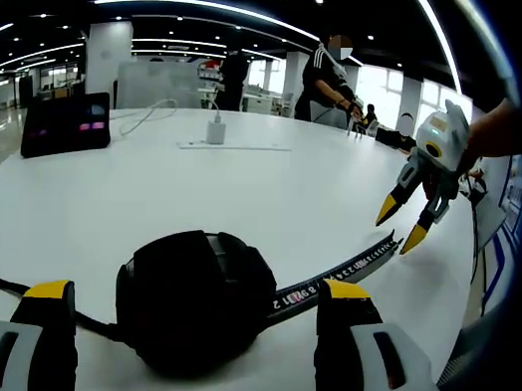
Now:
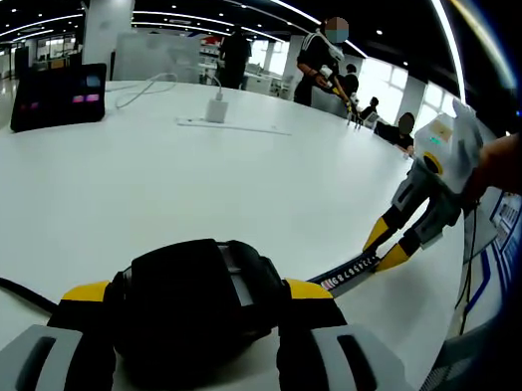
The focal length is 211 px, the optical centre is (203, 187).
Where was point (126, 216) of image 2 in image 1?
[132, 231]
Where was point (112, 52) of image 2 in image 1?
[114, 81]
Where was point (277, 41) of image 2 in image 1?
[274, 59]
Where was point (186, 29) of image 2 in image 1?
[185, 54]
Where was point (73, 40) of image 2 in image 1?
[75, 69]
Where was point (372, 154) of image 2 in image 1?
[374, 160]
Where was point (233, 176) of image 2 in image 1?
[234, 191]
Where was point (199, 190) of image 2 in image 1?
[202, 205]
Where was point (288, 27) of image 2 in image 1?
[283, 44]
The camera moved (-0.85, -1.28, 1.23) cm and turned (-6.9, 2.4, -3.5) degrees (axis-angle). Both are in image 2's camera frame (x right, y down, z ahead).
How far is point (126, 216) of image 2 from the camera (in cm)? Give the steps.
Same point in image 1: (132, 231)
Lens distortion: too large to triangulate
Estimated depth ≈ 20.1 cm
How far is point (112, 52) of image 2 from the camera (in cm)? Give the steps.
Same point in image 1: (114, 81)
Lens distortion: too large to triangulate
Estimated depth ≈ 355.6 cm
